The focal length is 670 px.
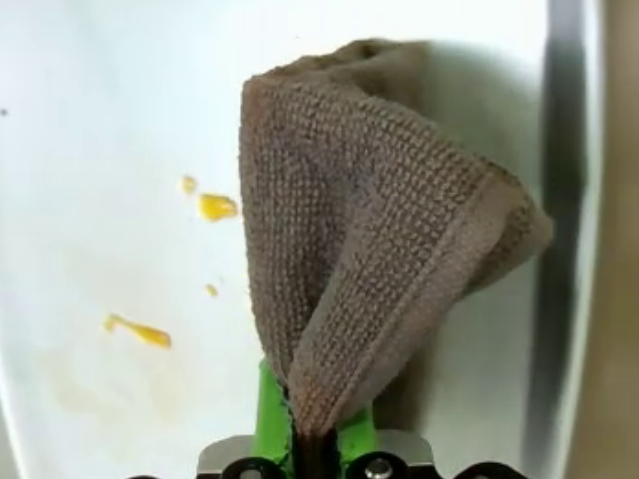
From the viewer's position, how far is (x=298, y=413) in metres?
0.116

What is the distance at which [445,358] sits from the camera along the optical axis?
23.8 cm

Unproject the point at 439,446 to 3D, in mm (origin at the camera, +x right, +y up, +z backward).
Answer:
(47, -80, -249)

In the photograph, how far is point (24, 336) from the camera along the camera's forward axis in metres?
0.315

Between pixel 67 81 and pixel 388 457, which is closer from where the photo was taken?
pixel 388 457

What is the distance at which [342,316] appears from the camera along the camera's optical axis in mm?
111

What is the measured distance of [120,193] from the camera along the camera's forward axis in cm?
26.9

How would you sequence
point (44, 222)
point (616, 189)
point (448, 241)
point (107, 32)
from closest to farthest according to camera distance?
point (448, 241)
point (616, 189)
point (107, 32)
point (44, 222)

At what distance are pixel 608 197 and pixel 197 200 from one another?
5.92 inches

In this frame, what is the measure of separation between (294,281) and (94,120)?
176 millimetres

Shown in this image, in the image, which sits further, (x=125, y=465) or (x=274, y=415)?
(x=125, y=465)

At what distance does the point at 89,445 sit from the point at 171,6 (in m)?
0.222

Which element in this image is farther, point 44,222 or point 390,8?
point 44,222

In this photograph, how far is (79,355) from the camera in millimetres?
304

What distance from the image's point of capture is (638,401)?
21.8 cm

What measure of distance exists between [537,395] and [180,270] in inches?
5.76

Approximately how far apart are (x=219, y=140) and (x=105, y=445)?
174mm

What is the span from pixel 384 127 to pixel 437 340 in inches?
5.75

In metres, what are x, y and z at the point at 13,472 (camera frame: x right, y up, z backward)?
(-0.173, -0.136, -0.342)

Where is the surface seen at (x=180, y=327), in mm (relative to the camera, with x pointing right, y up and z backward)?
(-58, -37, -277)

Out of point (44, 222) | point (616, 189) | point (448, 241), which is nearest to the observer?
point (448, 241)

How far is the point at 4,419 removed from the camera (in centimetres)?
33.4

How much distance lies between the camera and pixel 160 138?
254mm
